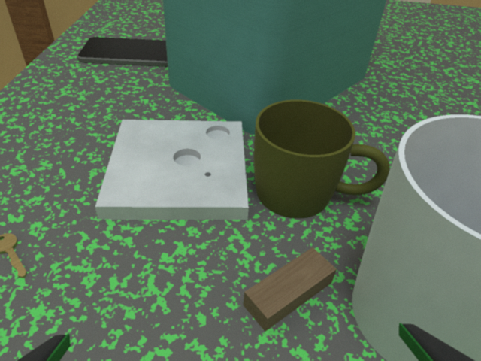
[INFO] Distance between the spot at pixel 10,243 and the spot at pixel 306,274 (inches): 9.0
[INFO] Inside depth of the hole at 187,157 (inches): 0.3
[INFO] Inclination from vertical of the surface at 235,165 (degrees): 90
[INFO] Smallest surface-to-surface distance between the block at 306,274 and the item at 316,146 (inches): 1.6
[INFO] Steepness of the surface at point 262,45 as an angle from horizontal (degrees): 90
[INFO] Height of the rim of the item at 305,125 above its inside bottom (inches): 2.8
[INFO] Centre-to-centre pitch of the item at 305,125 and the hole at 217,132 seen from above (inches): 3.9
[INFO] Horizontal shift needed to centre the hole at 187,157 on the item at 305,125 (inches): 4.1
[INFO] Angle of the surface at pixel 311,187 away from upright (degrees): 4
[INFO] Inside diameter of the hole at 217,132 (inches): 1.0
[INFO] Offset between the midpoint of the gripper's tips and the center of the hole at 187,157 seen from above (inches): 9.4
